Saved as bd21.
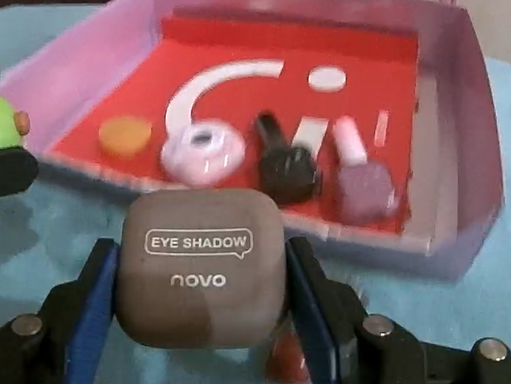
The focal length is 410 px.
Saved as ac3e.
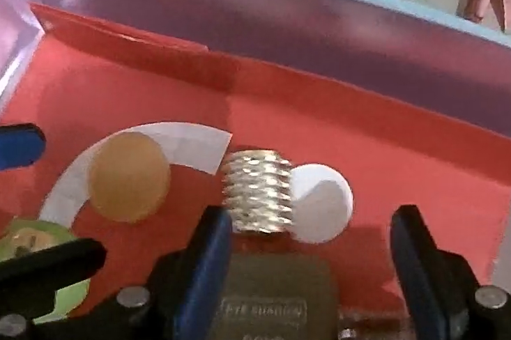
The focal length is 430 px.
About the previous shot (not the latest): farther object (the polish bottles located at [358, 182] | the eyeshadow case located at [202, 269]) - The polish bottles.
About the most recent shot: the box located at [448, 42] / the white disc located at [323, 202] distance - 7.9 centimeters.
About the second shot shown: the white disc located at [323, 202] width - 2.4 centimeters.
